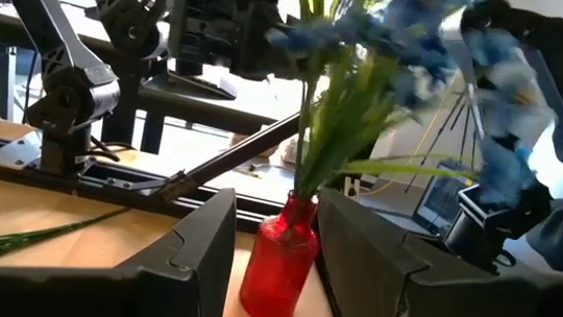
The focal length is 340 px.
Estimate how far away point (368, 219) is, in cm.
8.0
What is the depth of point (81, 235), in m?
0.363
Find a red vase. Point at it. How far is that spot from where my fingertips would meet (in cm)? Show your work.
Where the fingertips would meet: at (272, 205), depth ~ 11.0 cm
Red vase: at (276, 263), depth ~ 29.2 cm
Forward = object depth - fingertip depth = 29.2 - 11.0 = 18.2 cm
Right of the fingertips ~ 2.1 cm
Down from the fingertips ~ 8.2 cm
Total distance = sqrt(forward**2 + right**2 + down**2) = sqrt(18.2**2 + 2.1**2 + 8.2**2) = 20.1 cm
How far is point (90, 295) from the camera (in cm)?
3.4
